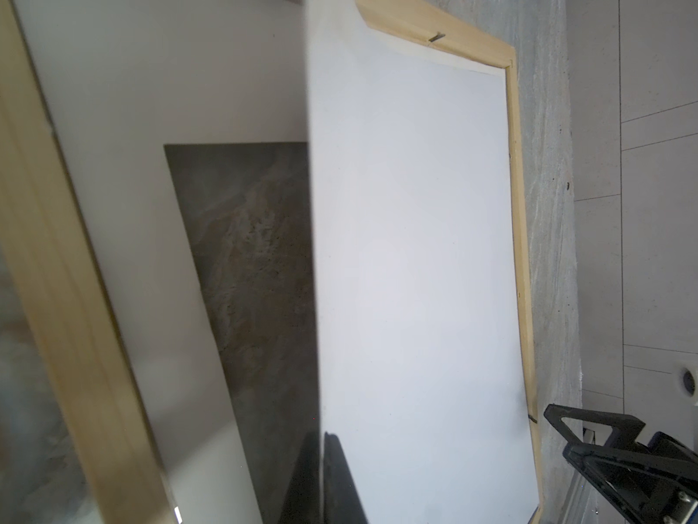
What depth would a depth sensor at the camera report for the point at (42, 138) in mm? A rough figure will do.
approx. 67 millimeters

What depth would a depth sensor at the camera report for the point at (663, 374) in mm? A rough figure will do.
approx. 534 millimeters

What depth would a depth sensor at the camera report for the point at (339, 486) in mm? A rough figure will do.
approx. 66 millimeters

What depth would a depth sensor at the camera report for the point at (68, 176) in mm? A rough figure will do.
approx. 73 millimeters

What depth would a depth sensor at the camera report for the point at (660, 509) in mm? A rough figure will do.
approx. 242 millimeters

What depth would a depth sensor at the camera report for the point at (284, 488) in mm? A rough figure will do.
approx. 121 millimeters

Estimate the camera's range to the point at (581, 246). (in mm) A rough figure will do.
approx. 565 millimeters

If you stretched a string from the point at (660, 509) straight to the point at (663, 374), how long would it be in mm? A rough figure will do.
approx. 402 millimeters

